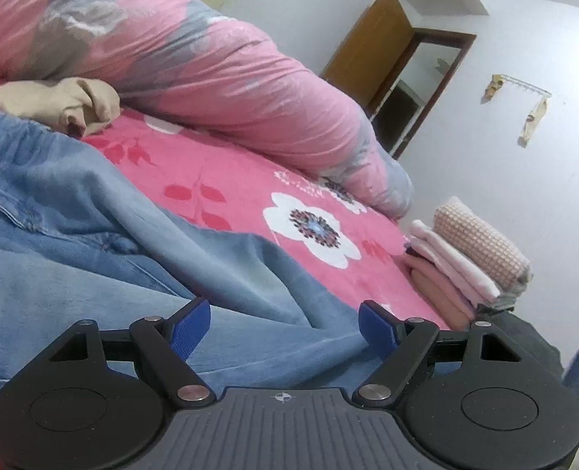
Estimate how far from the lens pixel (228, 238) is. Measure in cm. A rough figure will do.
35 centimetres

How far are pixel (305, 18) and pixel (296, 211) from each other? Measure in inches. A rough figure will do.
88 inches

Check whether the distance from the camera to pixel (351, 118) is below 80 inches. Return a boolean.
true

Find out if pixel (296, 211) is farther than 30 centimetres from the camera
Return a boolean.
true

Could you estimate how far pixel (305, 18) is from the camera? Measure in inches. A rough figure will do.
81 inches

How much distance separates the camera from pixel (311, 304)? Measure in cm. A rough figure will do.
32 centimetres

